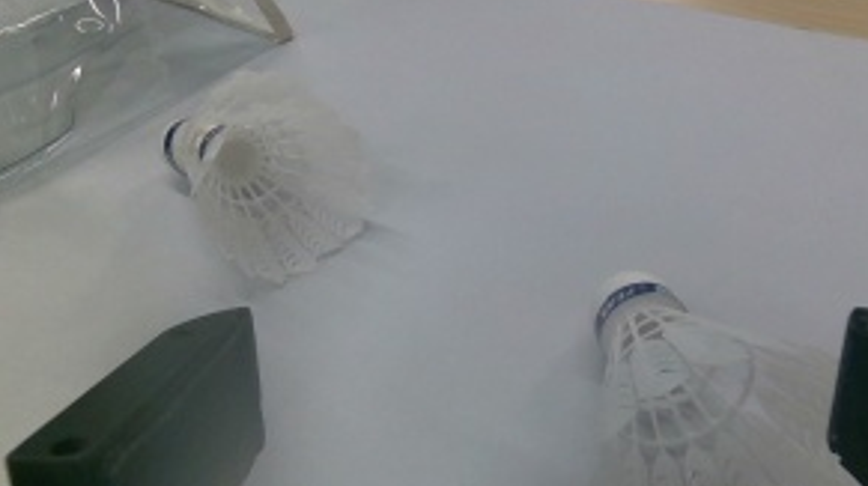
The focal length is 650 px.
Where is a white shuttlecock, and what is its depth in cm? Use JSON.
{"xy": [263, 150], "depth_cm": 24.1}
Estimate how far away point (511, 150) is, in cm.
27.9
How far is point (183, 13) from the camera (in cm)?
42.9
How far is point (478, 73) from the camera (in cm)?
32.9
